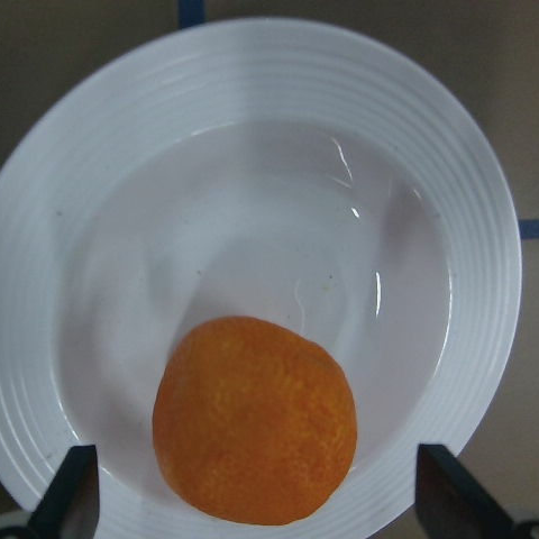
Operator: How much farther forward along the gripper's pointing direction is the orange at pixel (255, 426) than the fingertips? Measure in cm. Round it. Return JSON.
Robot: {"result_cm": 1}
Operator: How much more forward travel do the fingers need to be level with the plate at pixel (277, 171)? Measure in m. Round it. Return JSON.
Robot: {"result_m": 0.05}
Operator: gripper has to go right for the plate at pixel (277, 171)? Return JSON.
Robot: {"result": true}
